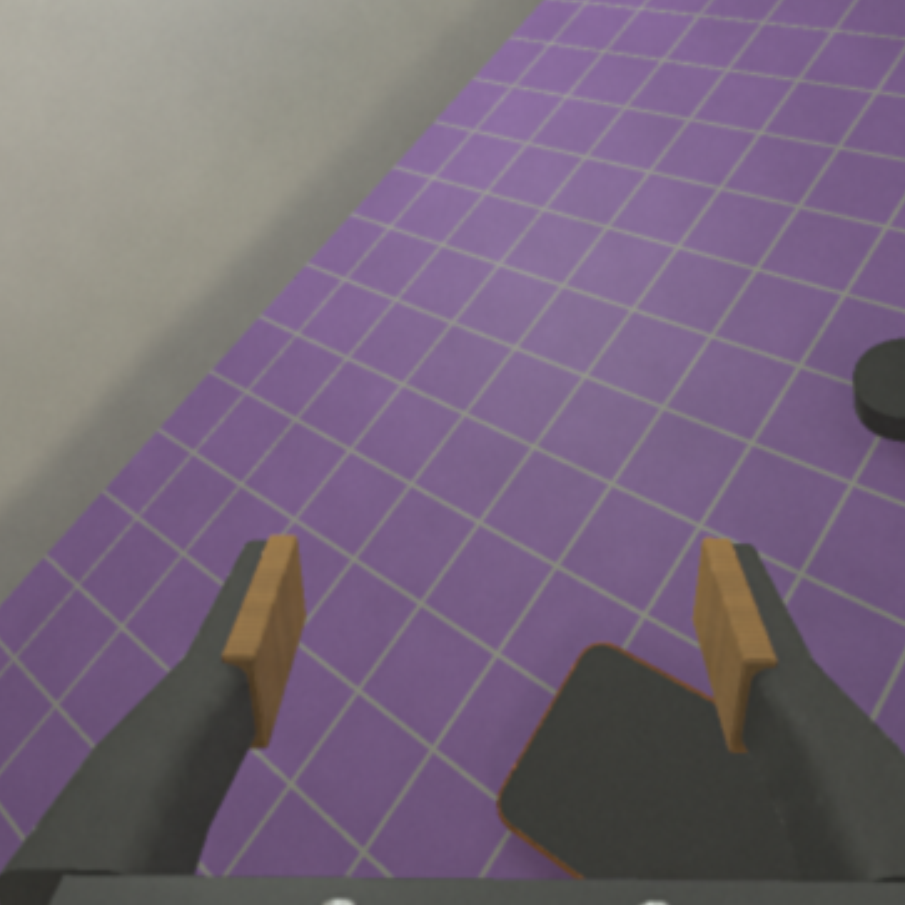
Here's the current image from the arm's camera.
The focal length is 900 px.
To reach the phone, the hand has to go right.
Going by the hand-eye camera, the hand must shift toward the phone down.
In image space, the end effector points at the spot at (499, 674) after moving down.
